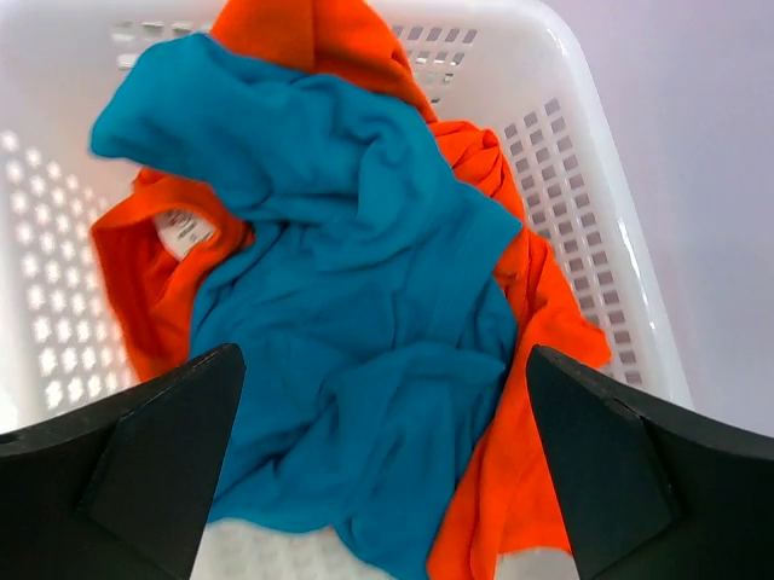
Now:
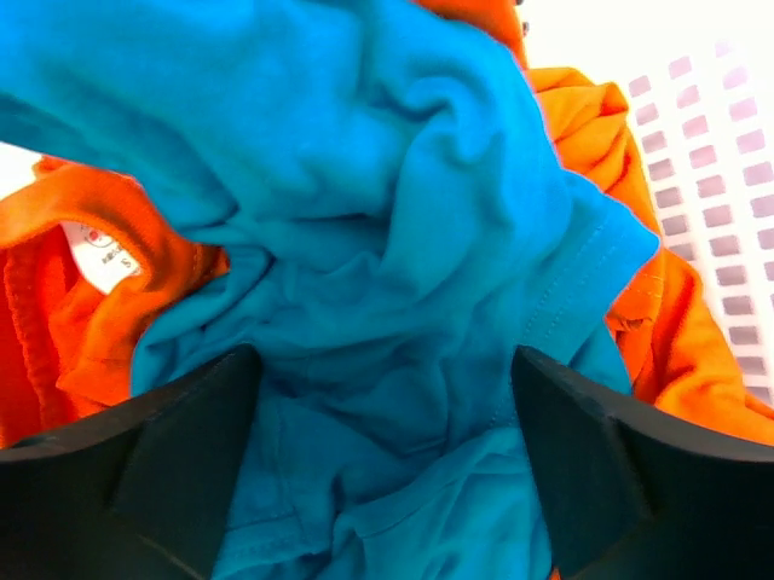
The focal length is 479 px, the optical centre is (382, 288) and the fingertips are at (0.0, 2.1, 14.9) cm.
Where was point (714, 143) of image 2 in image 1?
[552, 164]
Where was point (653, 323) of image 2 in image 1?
[523, 277]
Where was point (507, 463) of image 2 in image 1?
[432, 366]
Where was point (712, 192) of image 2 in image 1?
[555, 194]
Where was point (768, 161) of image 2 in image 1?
[580, 173]
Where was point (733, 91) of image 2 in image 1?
[558, 133]
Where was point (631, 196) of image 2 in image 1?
[507, 198]
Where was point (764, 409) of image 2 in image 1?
[592, 326]
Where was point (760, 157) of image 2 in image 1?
[576, 171]
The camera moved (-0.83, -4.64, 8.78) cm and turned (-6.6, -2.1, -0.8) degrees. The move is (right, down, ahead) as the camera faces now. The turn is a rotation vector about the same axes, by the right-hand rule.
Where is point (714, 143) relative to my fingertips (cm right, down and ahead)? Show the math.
In image 1: (552, 164)
Lens distortion: small
Corrected for the turn = (552, 164) rotated by (6.6, 2.1, 0.8) degrees = (581, 103)
Disparity in x = 581 - 714 = -133 px
Pixels from centre = 581 - 382 = 199 px
Depth = (focal length × move right - pixels from centre × move ahead) / disparity = (479 × (-0.83) - 199 × 8.78) / (-133) = (-397.57 - 1747.22) / (-133) = -2144.79 / (-133) = 16.1 cm
Right of the camera ≈ 11.3 cm
Down from the camera ≈ -5.0 cm
From the fingertips = (right, down, depth) - fingertips = (11.3, -5.0, 16.1) - (0.0, 2.1, 14.9) = (11.3, -7.1, 1.2) cm
If I closed now, would that point be between the fingertips? no
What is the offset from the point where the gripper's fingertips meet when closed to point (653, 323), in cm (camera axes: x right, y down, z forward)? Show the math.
In image 1: (523, 277)
Lens distortion: small
Corrected for the turn = (523, 277) rotated by (6.6, 2.1, 0.8) degrees = (544, 223)
Disparity in x = 544 - 653 = -109 px
Pixels from centre = 544 - 382 = 162 px
Depth = (focal length × move right - pixels from centre × move ahead) / disparity = (479 × (-0.83) - 162 × 8.78) / (-109) = (-397.57 - 1422.36) / (-109) = -1819.93 / (-109) = 16.7 cm
Right of the camera ≈ 9.6 cm
Down from the camera ≈ 1.2 cm
From the fingertips = (right, down, depth) - fingertips = (9.6, 1.2, 16.7) - (0.0, 2.1, 14.9) = (9.6, -0.9, 1.8) cm
If I closed now, would that point be between the fingertips? no
